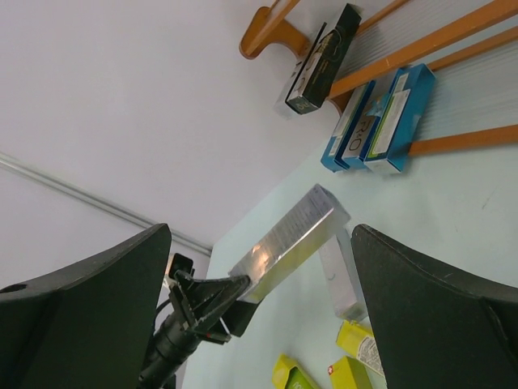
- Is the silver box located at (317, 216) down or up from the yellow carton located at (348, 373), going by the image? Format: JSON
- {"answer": "up"}
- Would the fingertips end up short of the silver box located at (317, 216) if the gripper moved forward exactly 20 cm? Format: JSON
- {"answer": false}
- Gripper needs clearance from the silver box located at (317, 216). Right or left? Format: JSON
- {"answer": "left"}
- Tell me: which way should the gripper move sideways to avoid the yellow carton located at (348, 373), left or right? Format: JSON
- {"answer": "left"}
